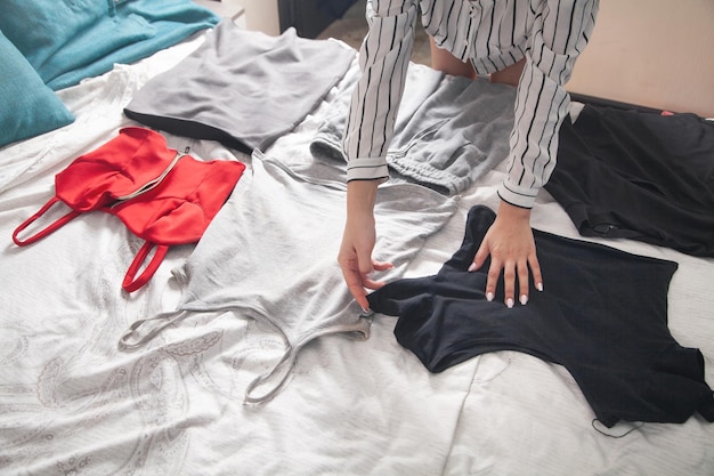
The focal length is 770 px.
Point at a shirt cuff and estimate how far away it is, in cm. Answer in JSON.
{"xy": [367, 169], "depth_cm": 139.3}
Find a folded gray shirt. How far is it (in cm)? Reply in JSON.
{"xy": [241, 86], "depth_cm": 193.3}
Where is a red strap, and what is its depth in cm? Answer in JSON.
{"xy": [46, 230], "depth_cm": 155.0}
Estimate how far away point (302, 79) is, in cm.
198.3
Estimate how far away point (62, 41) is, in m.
1.965
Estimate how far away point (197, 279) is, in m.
1.444
